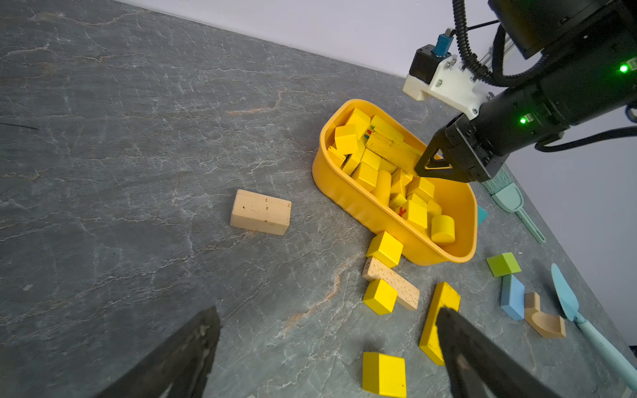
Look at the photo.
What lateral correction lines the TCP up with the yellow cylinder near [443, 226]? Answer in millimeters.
To line the gripper up with the yellow cylinder near [443, 226], it needs to move 175 millimeters right.

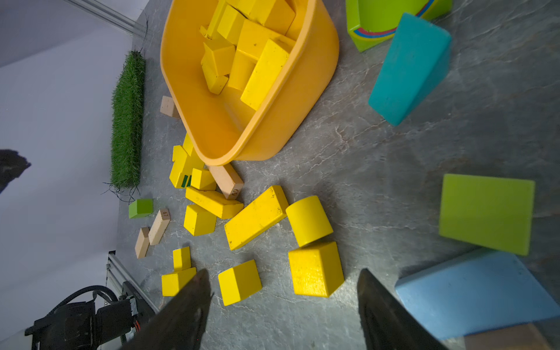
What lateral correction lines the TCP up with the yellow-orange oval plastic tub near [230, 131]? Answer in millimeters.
To line the gripper up with the yellow-orange oval plastic tub near [230, 131], it needs to move 62 millimeters left.

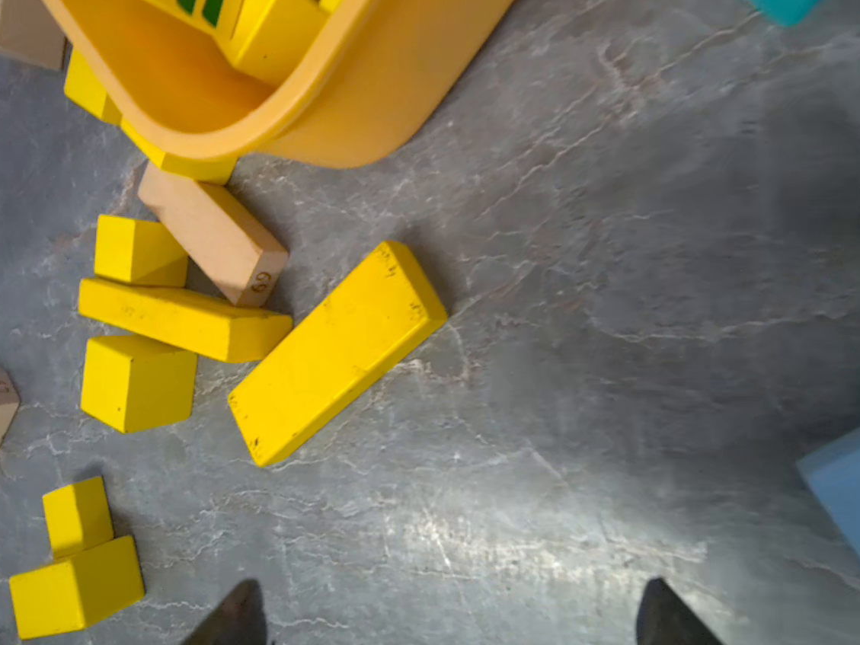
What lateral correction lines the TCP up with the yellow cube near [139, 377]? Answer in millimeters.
To line the gripper up with the yellow cube near [139, 377], it needs to move 123 millimeters left.

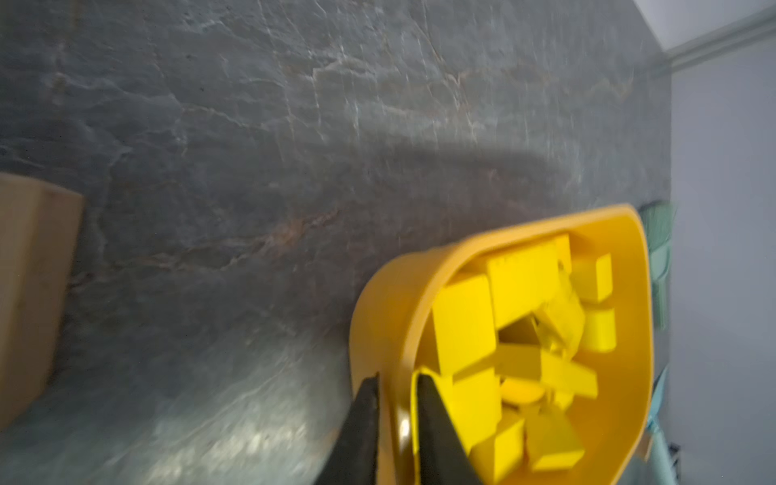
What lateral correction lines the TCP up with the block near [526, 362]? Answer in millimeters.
To line the gripper up with the block near [526, 362], it needs to move 71 millimeters right.

